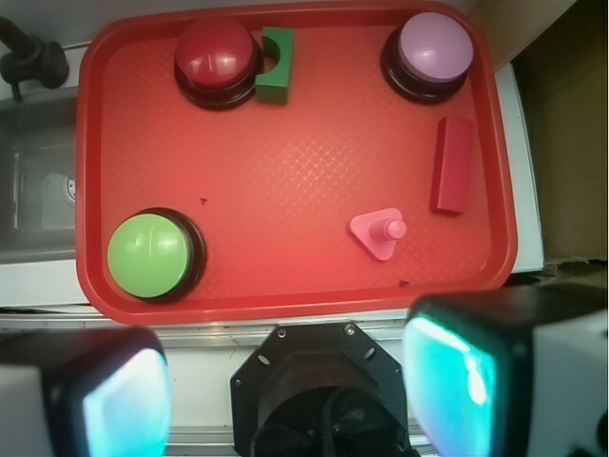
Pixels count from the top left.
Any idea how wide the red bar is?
3.5cm
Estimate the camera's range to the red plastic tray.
29.9cm
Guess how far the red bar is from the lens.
28.7cm
